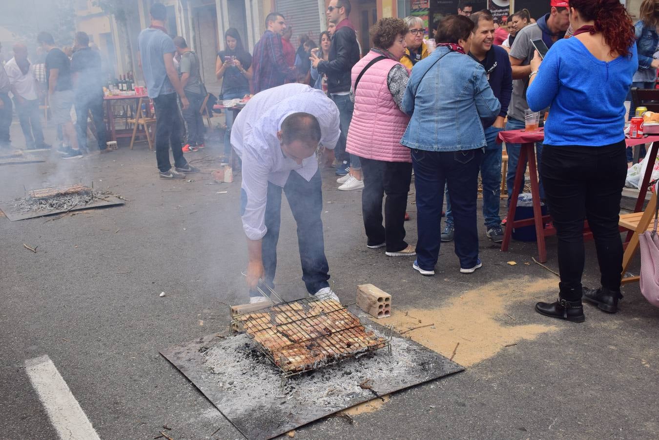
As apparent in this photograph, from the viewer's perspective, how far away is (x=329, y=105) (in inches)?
124

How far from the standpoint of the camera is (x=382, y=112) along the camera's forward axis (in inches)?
185

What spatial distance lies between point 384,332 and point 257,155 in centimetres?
131

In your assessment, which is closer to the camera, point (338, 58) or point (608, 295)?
point (608, 295)

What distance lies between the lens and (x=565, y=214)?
11.3 feet

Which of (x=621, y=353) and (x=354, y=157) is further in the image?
(x=354, y=157)

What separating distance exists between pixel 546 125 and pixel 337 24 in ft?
14.6

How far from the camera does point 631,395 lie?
278cm

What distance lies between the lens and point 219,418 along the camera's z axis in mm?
2711

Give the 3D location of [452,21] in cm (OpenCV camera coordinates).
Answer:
(87, -141, 408)

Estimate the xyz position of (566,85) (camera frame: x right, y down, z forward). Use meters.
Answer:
(1.34, -0.76, 3.26)

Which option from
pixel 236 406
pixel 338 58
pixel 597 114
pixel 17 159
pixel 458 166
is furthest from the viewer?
pixel 17 159

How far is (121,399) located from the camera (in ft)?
9.52

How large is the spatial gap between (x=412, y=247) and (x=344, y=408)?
2.46 meters

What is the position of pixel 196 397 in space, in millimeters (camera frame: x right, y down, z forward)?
(-670, 891, 2895)

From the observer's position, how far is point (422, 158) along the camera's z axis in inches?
168

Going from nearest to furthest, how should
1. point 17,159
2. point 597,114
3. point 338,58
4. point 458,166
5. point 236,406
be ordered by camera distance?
point 236,406, point 597,114, point 458,166, point 338,58, point 17,159

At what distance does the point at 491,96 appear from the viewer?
4.09 metres

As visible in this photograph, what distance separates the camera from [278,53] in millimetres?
8242

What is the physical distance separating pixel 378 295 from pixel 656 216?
5.94 ft

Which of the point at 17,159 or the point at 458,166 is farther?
the point at 17,159

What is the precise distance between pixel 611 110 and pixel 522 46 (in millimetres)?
2180

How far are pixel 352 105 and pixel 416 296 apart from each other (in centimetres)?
372
